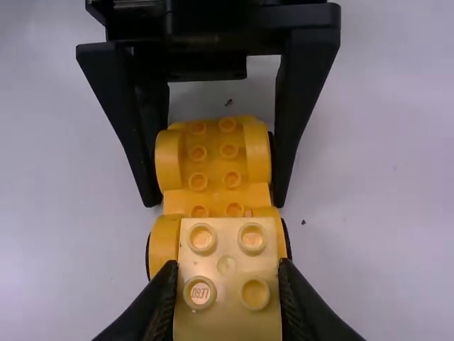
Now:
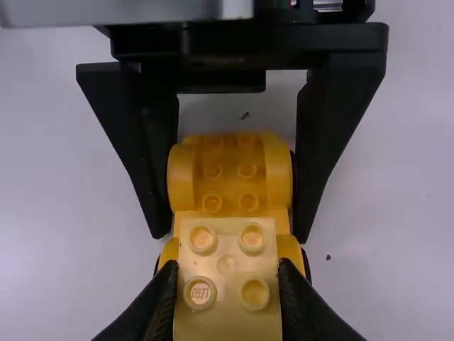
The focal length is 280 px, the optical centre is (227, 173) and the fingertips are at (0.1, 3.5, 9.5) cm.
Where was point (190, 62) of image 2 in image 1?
[173, 43]
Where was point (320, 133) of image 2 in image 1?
[285, 101]
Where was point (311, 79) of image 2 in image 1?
[283, 61]
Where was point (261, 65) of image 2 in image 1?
[236, 46]
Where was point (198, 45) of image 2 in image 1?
[180, 25]
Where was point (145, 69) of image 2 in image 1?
[137, 53]
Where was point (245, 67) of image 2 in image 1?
[223, 48]
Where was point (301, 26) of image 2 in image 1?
[267, 7]
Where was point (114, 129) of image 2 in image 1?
[110, 104]
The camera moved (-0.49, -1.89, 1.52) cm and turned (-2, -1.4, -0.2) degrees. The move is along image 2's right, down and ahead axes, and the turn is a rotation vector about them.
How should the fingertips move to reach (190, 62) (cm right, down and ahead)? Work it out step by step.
In image 1: (173, 43)
Lens distortion: small
With the camera's turn undone = (173, 43) rotated by (2, 1.4, 0.2) degrees = (180, 31)
Parallax in y = 31 - 62 = -31 px
Pixels from centre = 31 - 173 = -142 px
Depth = (focal length · move down - pixels from centre · move ahead) / parallax = (280 · (-1.89) - (-142) · 1.52) / (-31) = (-529.2 - (-215.84)) / (-31) = -313.36 / (-31) = 10.1 cm
Right of the camera = (x - centre x) · depth / focal length = (190 - 227) · 10.1 / 280 = -1.3 cm
Down from the camera = (y - centre y) · depth / focal length = (62 - 173) · 10.1 / 280 = -4.0 cm
Offset = (right, down, depth) - fingertips = (-1.3, -4.0, 10.1) - (0.1, 3.5, 9.5) = (-1.4, -7.5, 0.6) cm
If I closed now, would that point be between the fingertips? no
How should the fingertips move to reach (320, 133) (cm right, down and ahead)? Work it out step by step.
In image 1: (285, 101)
Lens distortion: small
With the camera's turn undone = (285, 101) rotated by (2, 1.4, 0.2) degrees = (293, 90)
Parallax in y = 90 - 133 = -43 px
Pixels from centre = 90 - 173 = -83 px
Depth = (focal length · move down - pixels from centre · move ahead) / parallax = (280 · (-1.89) - (-83) · 1.52) / (-43) = (-529.2 - (-126.16)) / (-43) = -403.04 / (-43) = 9.4 cm
Right of the camera = (x - centre x) · depth / focal length = (320 - 227) · 9.4 / 280 = 3.1 cm
Down from the camera = (y - centre y) · depth / focal length = (133 - 173) · 9.4 / 280 = -1.3 cm
Offset = (right, down, depth) - fingertips = (3.1, -1.3, 9.4) - (0.1, 3.5, 9.5) = (3.0, -4.8, -0.1) cm
If I closed now, would that point be between the fingertips? no
